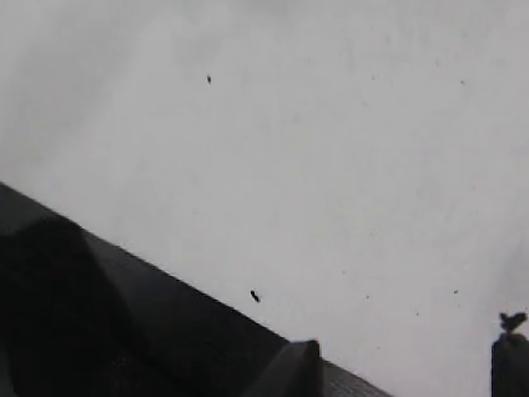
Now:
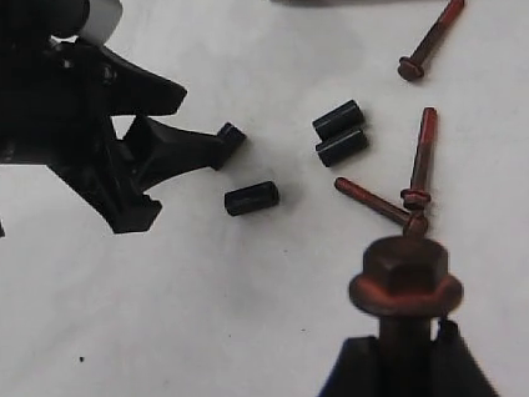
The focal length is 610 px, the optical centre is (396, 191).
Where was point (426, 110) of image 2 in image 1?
out of view
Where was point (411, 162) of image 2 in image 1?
out of view
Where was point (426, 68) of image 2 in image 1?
out of view
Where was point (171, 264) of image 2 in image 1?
out of view
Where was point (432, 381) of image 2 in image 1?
on the gripper
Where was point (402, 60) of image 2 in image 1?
out of view
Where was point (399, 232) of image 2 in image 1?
out of view
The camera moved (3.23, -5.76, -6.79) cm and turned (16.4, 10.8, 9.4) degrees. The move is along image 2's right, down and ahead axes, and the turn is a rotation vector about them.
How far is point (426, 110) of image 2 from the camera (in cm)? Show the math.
In image 1: out of view, so can't triangulate
Estimated depth ≈ 42.8 cm
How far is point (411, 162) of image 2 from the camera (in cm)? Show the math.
In image 1: out of view, so can't triangulate
Estimated depth ≈ 42.6 cm
